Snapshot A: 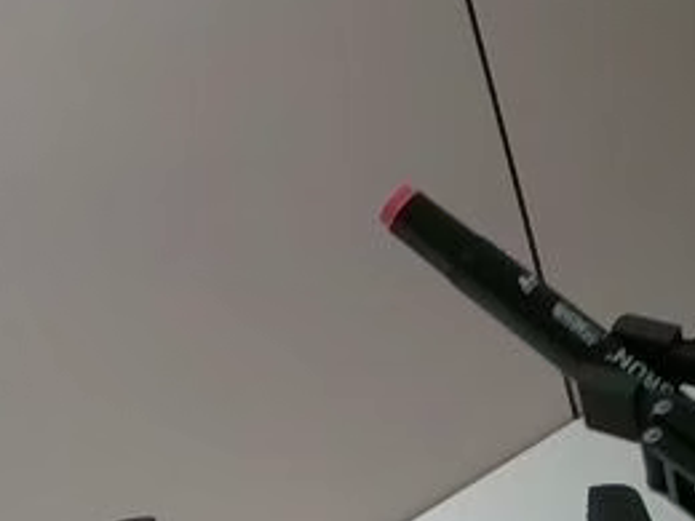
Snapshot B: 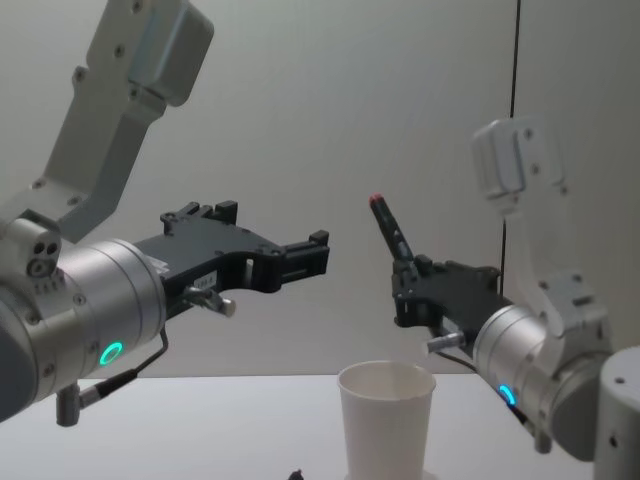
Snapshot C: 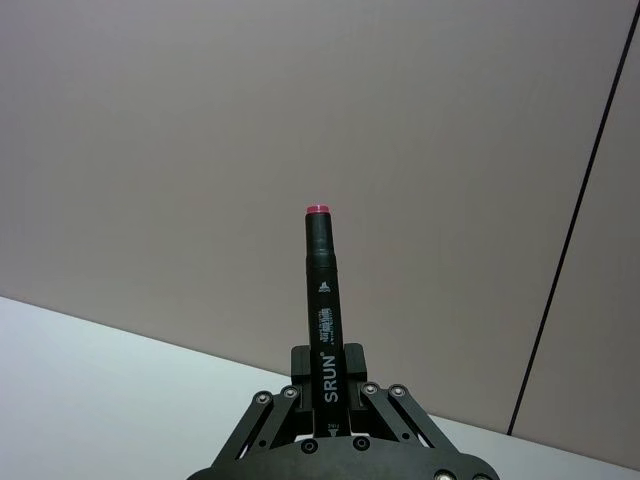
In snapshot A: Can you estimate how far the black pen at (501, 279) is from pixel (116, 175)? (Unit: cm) 27.2 cm
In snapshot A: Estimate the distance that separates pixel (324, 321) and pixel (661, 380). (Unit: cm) 31.3 cm
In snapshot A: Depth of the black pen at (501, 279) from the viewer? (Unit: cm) 29.8 cm
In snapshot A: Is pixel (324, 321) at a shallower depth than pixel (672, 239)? yes
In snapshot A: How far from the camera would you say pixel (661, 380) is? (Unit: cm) 28.9 cm
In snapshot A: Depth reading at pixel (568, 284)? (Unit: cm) 66.1 cm
